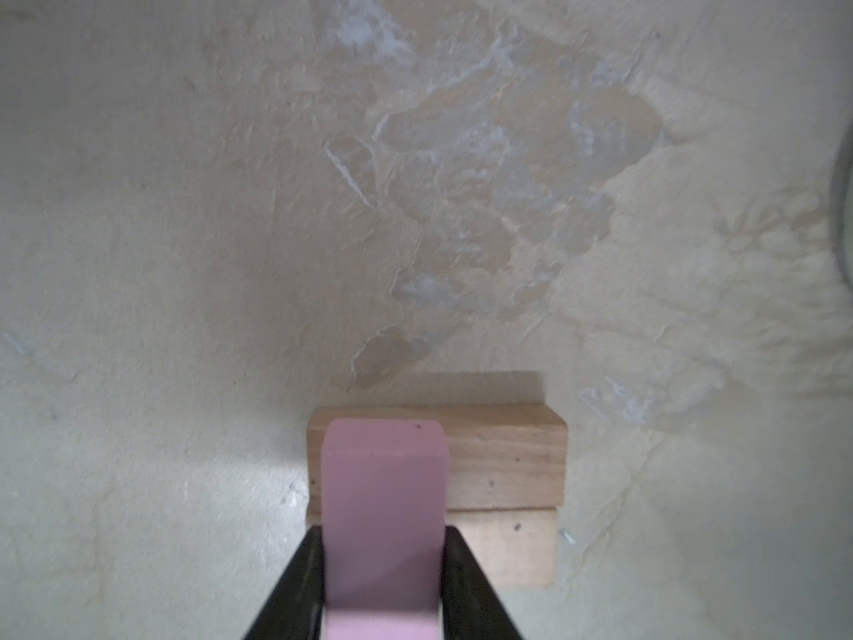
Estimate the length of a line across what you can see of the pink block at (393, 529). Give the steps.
Actual span ≈ 2.8 cm
Edge pixels: (323, 529), (444, 529)
Span in pixels = 444 - 323 = 121 px
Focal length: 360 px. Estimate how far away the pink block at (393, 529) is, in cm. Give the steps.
Depth = focal length · actual span / span in pixels = 360 · 2.8 / 121 = 8.3 cm
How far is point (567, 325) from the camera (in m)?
0.11
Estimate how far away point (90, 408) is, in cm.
11.5
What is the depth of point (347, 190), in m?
0.11
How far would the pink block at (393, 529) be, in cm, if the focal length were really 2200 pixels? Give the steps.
Depth = focal length · actual span / span in pixels = 2200 · 2.8 / 121 = 50.9 cm
